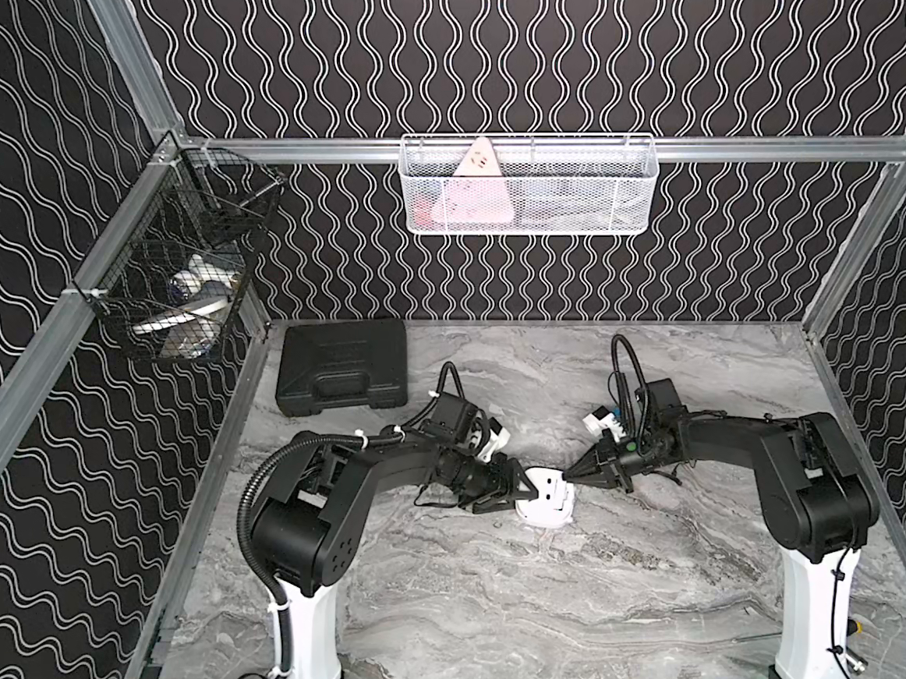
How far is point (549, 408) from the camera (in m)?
1.102
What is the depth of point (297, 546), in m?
0.523
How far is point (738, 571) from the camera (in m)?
0.902
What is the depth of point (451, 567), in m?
0.904
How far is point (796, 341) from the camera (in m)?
1.209
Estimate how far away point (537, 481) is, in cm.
95.1
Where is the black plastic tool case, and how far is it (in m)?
(321, 366), 1.092 m
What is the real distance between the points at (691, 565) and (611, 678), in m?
0.215
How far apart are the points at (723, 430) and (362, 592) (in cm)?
57.4
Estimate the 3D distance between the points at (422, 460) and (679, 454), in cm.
35.3
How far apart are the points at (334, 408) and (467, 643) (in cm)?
48.4
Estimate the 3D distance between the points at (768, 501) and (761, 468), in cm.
3.5
